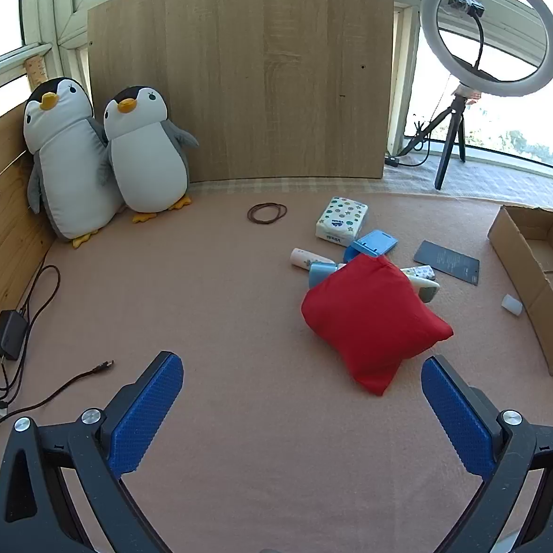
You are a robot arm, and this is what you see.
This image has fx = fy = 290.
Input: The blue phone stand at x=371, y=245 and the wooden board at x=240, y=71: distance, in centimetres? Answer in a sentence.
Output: The estimated distance from the wooden board to the blue phone stand is 35.1 centimetres.
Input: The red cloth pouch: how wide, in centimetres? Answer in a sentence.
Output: The real width of the red cloth pouch is roughly 9.3 centimetres.
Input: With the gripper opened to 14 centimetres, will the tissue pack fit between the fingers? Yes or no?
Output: Yes.
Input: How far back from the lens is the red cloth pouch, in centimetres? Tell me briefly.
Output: The depth of the red cloth pouch is 25.4 centimetres.
